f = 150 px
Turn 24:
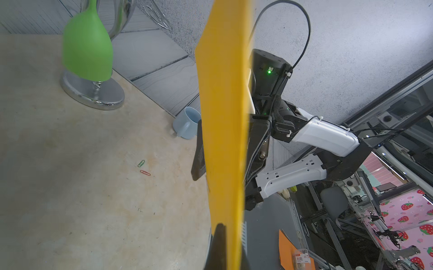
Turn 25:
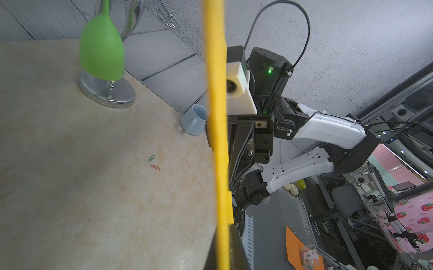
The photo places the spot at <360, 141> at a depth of 14 inches.
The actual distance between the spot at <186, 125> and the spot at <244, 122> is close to 17 inches.
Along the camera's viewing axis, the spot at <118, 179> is 14 inches out.
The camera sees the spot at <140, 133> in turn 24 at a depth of 19 inches.
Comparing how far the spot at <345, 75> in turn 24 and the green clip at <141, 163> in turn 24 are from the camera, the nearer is the green clip at <141, 163> in turn 24.
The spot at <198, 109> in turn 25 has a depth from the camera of 25 inches.
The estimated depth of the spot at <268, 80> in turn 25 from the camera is 9 inches.
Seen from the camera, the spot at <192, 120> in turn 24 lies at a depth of 24 inches.
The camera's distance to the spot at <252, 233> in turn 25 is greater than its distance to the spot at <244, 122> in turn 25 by 13 inches.
